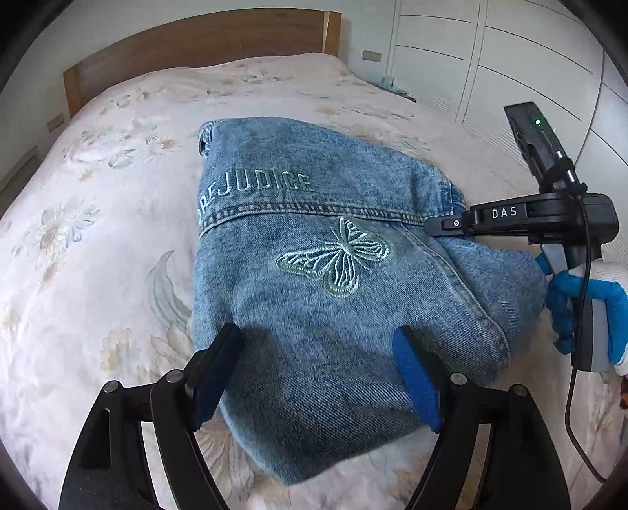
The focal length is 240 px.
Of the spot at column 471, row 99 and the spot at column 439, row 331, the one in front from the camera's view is the spot at column 439, row 331.
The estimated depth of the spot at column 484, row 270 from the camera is 14.1 cm.
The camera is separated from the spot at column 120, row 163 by 31.5 cm.
